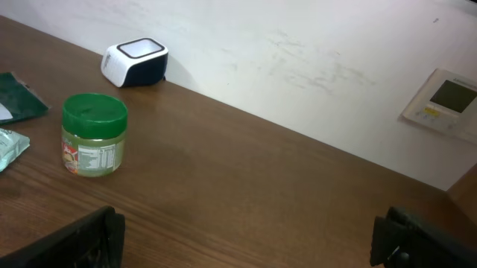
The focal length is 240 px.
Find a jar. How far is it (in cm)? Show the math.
Location: (95, 112)
Edges: (92, 176), (95, 94)
Apparent span = √((95 − 92)² + (176 − 94)²) = 82 px
True span ≈ 9.9 cm
Distance = focal length × true span / apparent span = 240 × 9.9 / 82 = 29.0 cm
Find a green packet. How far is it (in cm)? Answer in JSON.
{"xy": [13, 141], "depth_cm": 26.7}
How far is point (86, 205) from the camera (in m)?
0.263
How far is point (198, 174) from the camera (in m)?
0.369
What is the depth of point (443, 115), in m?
0.571
